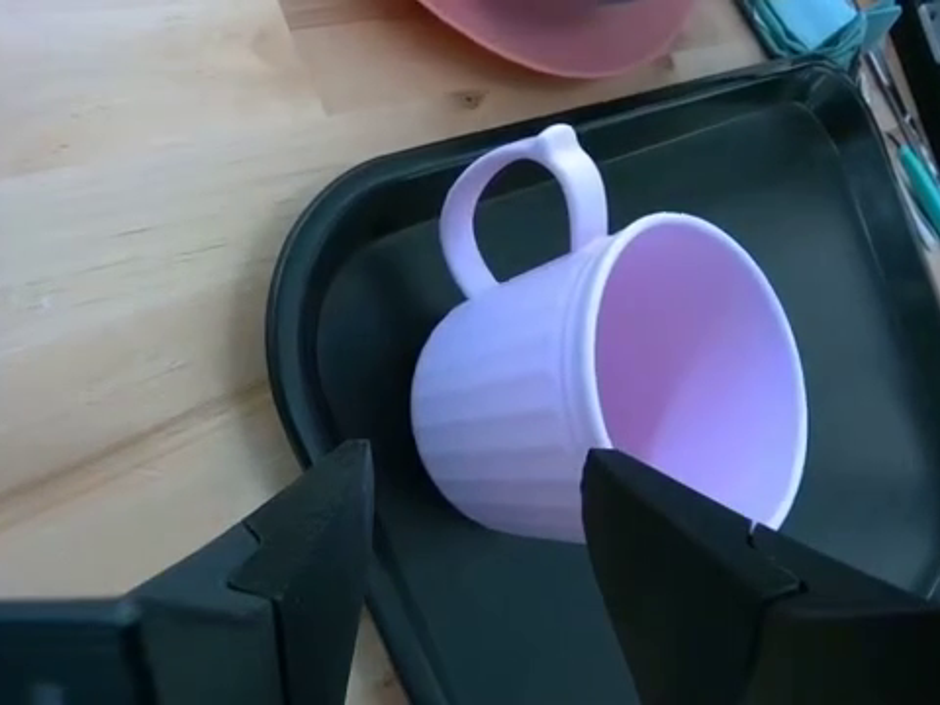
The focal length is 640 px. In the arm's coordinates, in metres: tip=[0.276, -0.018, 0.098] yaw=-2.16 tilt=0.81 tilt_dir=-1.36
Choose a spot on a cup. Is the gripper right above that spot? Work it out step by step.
Cup: pixel (621, 351)
Where the gripper would land: (265, 477)
Offset right in the image ≈ 0.100 m
Offset up in the image ≈ 0.040 m
Image right, in the arm's axes = (cos(yaw), sin(yaw)) = (cos(-2.16), sin(-2.16)) = (-0.556, -0.831)
Image up, in the arm's axes = (-sin(yaw), cos(yaw)) = (0.831, -0.556)
Move = offset right × image right + offset up × image up = 0.100 × (-0.556, -0.831) + 0.040 × (0.831, -0.556) = (-0.022, -0.105) m
Goal = tip + move = (0.276, -0.018) + (-0.022, -0.105) = (0.254, -0.123) m
Length of the move = √((-0.022)² + (-0.105)²) = 0.107 m
Lined up (within 0.02 m)? 0.107 ≥ 0.02, so no
